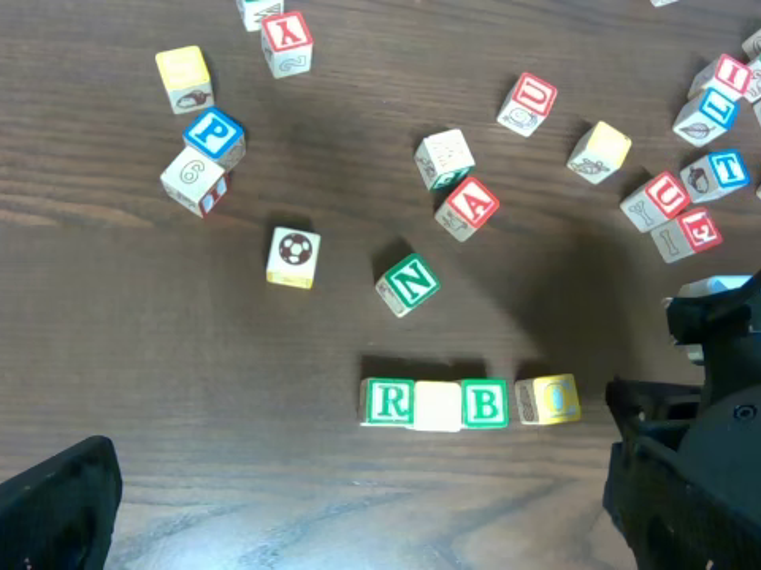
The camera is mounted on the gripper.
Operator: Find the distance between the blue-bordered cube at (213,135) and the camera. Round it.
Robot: 13 in
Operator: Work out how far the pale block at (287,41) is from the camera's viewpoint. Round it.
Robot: 14 in
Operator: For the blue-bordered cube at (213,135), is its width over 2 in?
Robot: nope
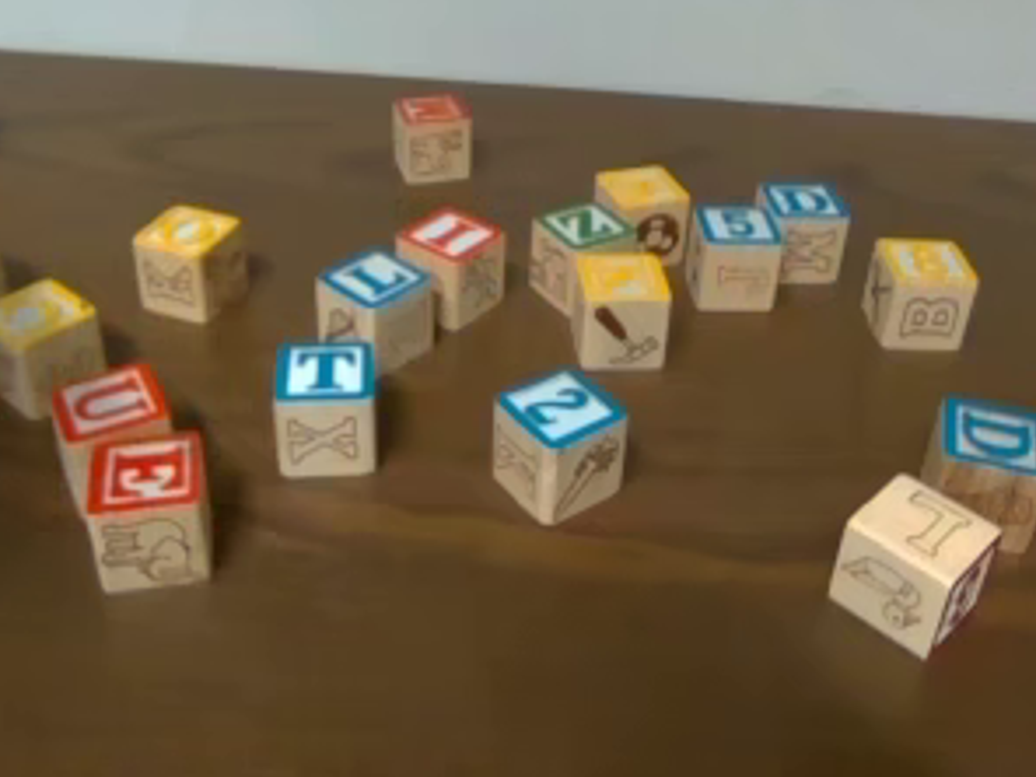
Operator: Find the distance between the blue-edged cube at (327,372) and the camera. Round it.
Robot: 14 in
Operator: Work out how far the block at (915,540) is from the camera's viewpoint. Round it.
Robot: 12 in
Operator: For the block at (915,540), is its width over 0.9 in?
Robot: yep
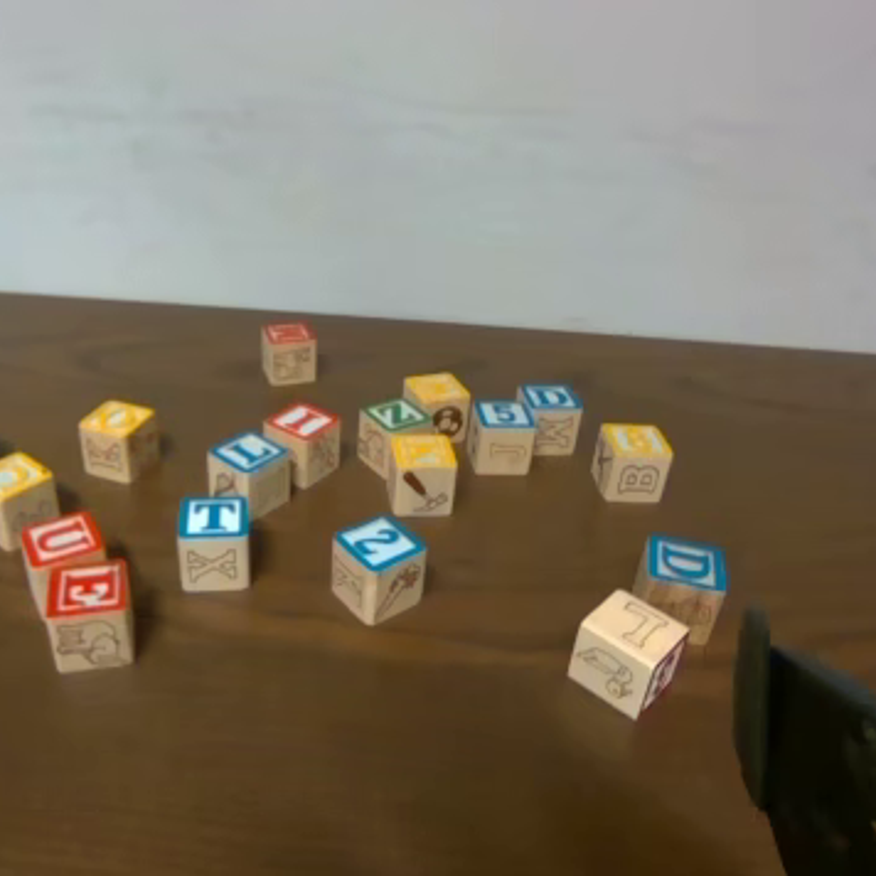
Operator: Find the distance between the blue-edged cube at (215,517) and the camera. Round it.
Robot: 14 in
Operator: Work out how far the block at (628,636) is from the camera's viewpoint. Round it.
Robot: 12 in
